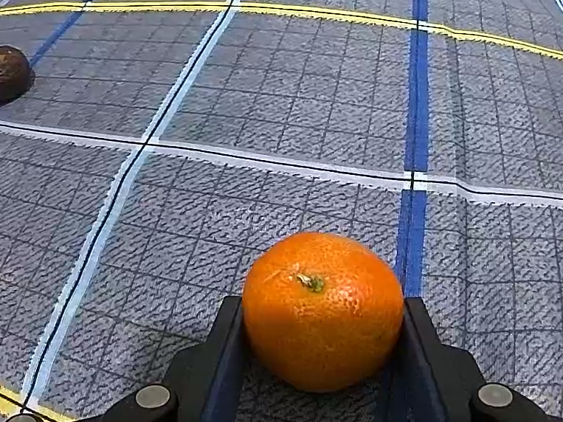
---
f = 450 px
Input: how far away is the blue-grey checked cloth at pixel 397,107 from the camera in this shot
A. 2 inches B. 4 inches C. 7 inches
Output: C.
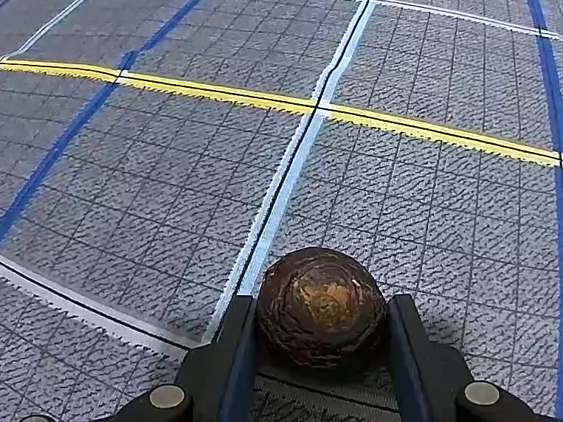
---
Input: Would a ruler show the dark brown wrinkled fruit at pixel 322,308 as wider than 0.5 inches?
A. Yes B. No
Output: A.
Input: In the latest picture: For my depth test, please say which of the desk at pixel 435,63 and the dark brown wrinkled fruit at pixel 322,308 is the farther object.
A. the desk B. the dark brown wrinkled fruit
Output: A.
